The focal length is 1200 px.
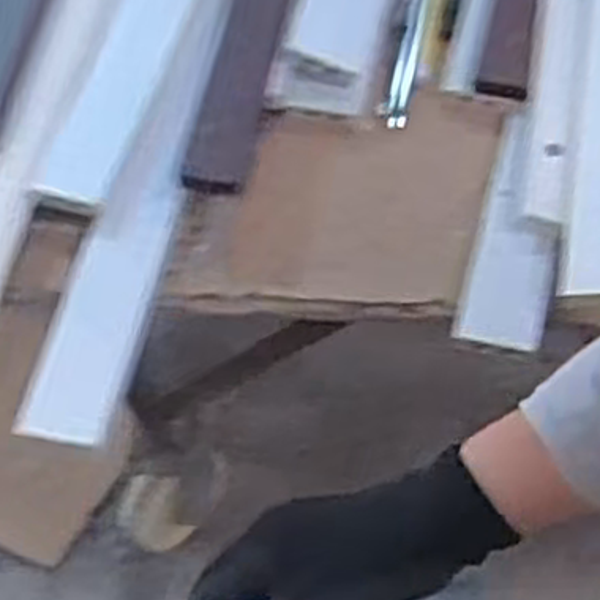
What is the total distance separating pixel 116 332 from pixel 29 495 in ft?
2.316

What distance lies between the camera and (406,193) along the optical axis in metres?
0.974

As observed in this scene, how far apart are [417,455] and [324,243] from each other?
0.586 metres

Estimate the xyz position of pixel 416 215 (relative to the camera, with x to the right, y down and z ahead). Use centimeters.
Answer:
(9.3, -6.7, 96.6)

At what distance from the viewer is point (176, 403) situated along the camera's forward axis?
1.219m

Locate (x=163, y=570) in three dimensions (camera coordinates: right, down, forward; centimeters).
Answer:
(-16.3, 32.3, 143.7)

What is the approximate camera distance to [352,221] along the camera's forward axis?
0.964 meters

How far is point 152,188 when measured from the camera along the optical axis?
0.953m

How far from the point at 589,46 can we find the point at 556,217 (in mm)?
153

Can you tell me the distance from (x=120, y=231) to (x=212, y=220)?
2.72 inches

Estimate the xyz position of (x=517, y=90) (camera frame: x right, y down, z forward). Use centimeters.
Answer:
(17.6, -16.9, 98.4)

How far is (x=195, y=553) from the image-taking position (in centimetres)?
144.7

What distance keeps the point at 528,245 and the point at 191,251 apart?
257 mm

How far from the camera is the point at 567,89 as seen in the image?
3.149 ft

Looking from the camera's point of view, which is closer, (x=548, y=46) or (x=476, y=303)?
(x=476, y=303)

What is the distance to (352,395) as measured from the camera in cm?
146.1

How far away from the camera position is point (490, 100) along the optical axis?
3.263 feet

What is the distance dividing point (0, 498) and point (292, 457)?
0.370m

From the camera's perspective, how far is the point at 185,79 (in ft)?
3.197
